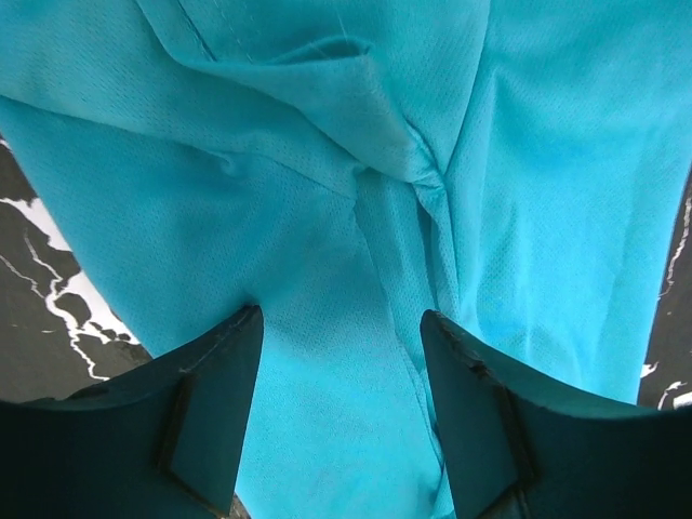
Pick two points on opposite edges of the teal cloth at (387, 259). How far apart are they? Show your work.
True size ≈ 23.3 cm
Endpoints: (79, 259), (664, 259)
Size in the image = 664 - 79 = 585 px
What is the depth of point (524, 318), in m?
0.181
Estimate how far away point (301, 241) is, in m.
0.148
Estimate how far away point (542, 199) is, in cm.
16.1
